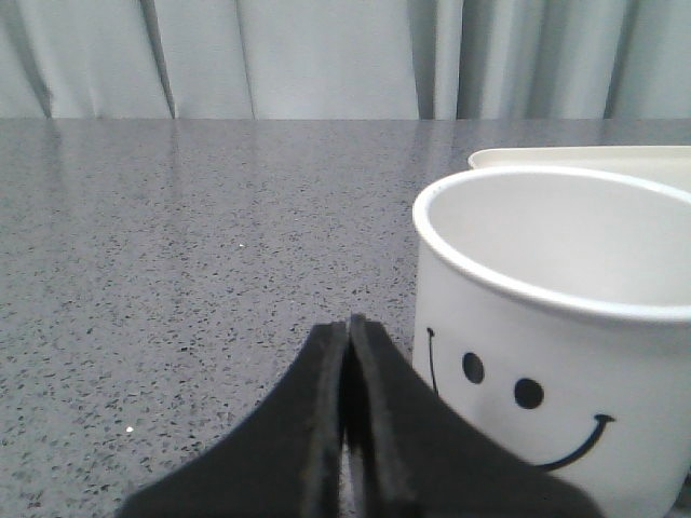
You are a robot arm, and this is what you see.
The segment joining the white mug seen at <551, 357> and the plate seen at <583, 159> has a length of 15 inches.
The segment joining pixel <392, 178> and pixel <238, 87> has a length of 9 inches.
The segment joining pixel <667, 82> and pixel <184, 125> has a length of 21 inches.
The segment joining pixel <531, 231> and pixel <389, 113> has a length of 16 inches.
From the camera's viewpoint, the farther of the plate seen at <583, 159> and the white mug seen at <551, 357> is the plate.
